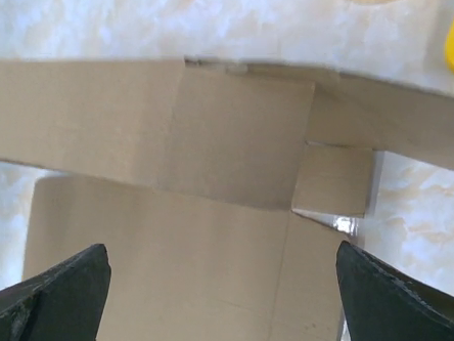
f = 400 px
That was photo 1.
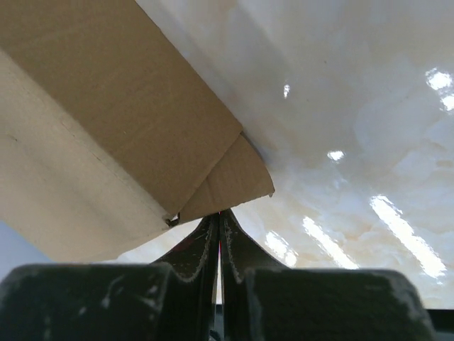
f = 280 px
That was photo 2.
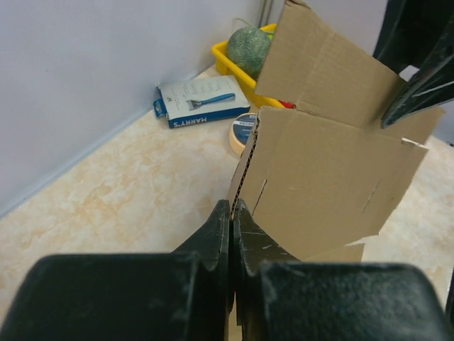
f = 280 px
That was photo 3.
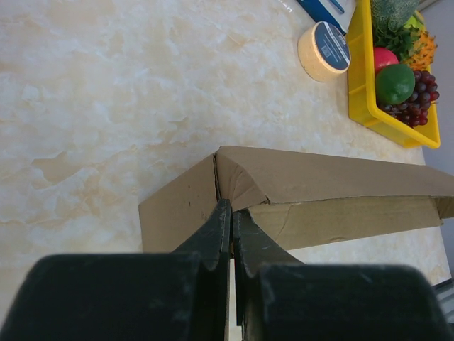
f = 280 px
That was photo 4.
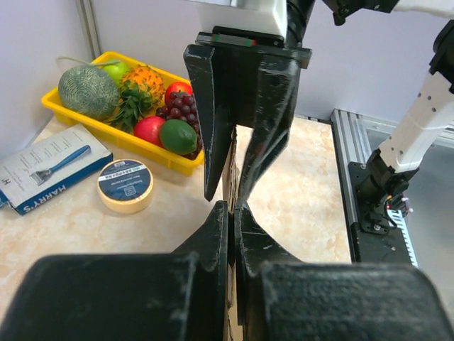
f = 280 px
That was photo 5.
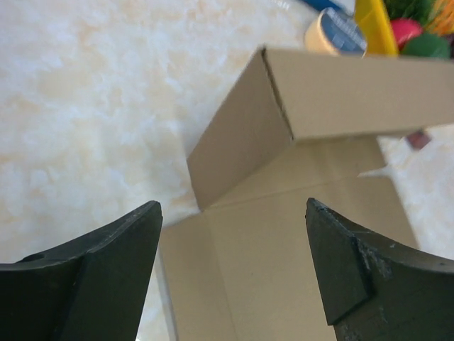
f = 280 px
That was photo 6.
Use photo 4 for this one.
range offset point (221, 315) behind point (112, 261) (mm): 30
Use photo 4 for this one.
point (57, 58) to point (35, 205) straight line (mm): 158
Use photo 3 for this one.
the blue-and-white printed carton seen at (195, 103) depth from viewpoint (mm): 626
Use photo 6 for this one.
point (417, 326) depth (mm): 61
